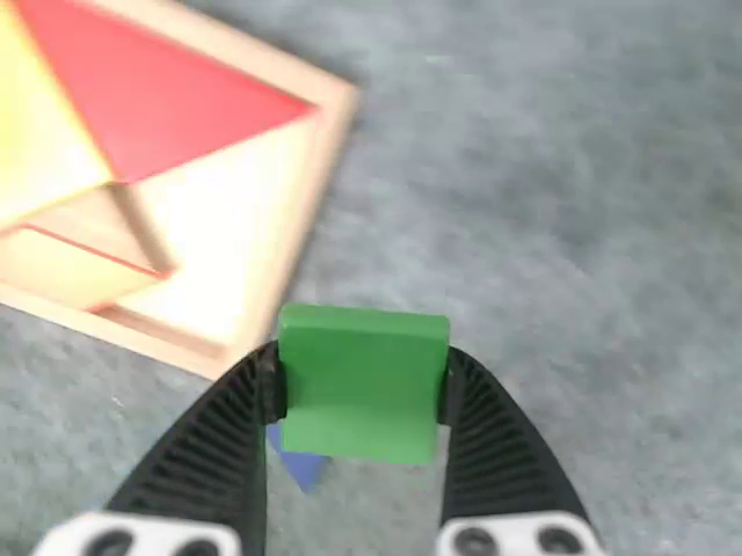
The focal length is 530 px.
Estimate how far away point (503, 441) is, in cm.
9.4
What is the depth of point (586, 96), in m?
0.173
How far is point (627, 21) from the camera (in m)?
0.164
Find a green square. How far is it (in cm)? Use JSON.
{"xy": [364, 348], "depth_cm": 11.5}
